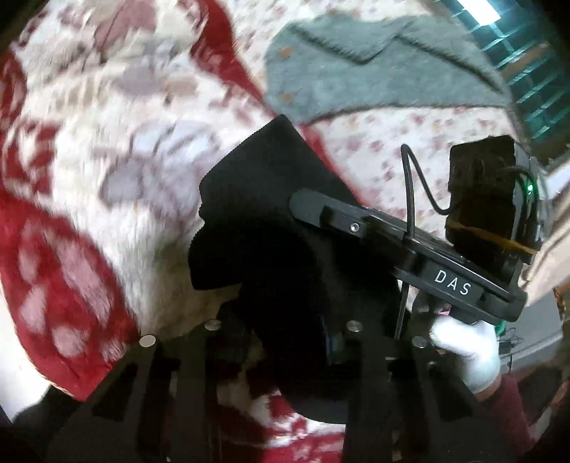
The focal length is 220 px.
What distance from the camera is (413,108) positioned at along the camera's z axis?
38.2 cm

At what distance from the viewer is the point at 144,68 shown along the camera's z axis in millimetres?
192

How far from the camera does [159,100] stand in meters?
0.176

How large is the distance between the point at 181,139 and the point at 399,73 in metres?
0.484

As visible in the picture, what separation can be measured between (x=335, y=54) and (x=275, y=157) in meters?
0.416

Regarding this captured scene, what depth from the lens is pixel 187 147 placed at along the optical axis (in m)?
0.168

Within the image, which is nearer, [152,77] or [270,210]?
[270,210]

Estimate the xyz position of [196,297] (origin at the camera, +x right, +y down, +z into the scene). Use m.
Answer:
(-0.053, 0.040, 0.125)

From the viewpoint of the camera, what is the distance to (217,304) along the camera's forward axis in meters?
0.132

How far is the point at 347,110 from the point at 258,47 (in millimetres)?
247

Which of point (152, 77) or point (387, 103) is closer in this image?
point (152, 77)

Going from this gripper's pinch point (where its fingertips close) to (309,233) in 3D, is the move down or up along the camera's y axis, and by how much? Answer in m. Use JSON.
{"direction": "up", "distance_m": 0.034}

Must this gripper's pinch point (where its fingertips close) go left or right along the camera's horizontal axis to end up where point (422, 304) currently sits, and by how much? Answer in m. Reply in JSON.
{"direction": "right", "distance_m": 0.100}

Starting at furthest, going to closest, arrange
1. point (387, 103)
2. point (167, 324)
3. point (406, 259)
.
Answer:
point (387, 103)
point (167, 324)
point (406, 259)

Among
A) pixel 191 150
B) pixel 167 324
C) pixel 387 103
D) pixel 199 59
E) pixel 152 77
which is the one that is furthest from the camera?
pixel 387 103

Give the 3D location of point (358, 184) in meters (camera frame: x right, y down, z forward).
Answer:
(0.165, -0.105, 0.445)

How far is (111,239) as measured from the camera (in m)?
0.094

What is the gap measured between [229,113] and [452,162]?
0.256 m

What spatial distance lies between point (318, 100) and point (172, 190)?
361 mm

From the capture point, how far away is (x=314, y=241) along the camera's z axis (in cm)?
12.2

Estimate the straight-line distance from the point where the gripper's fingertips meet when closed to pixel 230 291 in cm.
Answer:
3.5

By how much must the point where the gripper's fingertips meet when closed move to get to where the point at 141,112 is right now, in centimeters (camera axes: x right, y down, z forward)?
(-13.5, -15.0, 2.4)

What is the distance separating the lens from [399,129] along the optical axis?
1.309 feet

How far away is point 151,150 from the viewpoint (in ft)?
0.482

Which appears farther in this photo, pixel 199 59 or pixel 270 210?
pixel 199 59

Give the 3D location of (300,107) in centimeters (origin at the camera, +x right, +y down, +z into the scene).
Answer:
(3.7, -25.0, 38.6)

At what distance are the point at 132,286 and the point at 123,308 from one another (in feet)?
0.045
